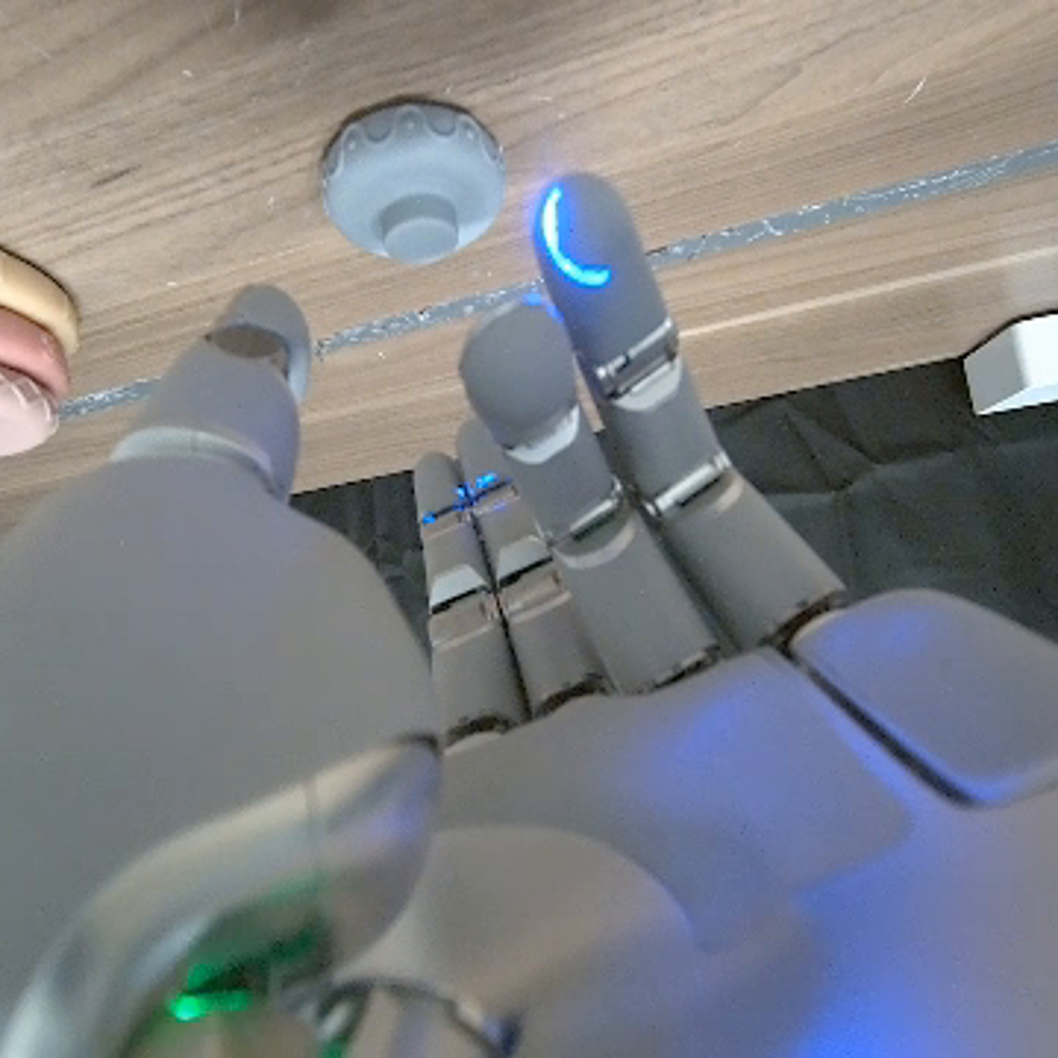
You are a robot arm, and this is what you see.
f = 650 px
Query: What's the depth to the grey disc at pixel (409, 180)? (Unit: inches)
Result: 7.9 in, roughly.
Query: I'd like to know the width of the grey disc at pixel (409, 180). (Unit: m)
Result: roughly 0.057 m
